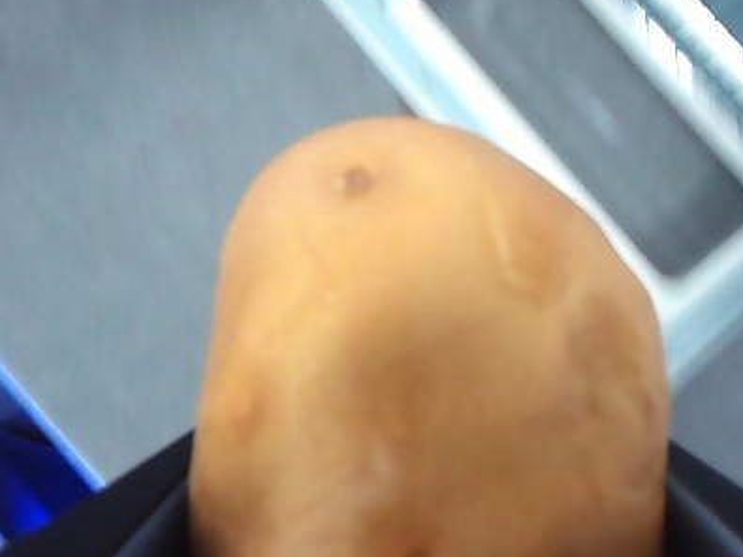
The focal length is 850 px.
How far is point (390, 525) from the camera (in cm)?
7.9
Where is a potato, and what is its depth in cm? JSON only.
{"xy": [433, 426], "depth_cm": 8.2}
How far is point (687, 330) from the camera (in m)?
0.448
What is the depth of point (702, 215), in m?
0.512
